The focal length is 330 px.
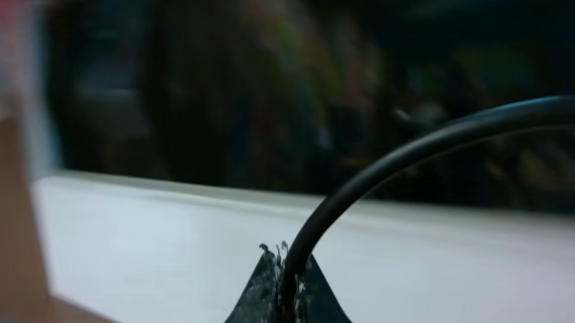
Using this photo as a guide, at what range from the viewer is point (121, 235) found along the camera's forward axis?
77.5cm

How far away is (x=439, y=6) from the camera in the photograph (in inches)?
17.84

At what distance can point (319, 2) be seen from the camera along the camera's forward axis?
0.527m

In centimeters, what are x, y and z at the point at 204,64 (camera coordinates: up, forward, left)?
(19.6, 65.4, 16.9)

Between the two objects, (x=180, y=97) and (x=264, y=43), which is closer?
(x=264, y=43)

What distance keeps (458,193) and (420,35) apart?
0.229 metres

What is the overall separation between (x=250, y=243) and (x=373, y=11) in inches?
17.29

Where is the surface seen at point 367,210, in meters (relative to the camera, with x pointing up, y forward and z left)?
(-0.075, 0.504, -0.123)

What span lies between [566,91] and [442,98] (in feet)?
0.455

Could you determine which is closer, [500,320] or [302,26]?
[500,320]

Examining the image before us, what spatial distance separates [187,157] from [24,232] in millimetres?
613

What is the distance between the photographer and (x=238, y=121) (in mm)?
633

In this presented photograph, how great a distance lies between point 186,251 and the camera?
2.226 ft

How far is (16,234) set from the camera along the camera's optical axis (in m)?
0.896

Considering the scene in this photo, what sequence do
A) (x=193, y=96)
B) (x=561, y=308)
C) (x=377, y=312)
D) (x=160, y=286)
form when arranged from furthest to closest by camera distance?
1. (x=160, y=286)
2. (x=193, y=96)
3. (x=377, y=312)
4. (x=561, y=308)

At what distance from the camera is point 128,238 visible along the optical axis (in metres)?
0.764

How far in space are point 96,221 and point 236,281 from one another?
0.441m

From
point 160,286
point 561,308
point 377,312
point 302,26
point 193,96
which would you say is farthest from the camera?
point 160,286

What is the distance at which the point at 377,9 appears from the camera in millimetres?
489

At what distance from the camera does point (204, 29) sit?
64.0 cm

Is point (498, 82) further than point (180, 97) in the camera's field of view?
No

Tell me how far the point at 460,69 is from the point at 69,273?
1082 mm

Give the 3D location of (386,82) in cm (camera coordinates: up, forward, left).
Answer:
(12.0, 49.9, -15.1)
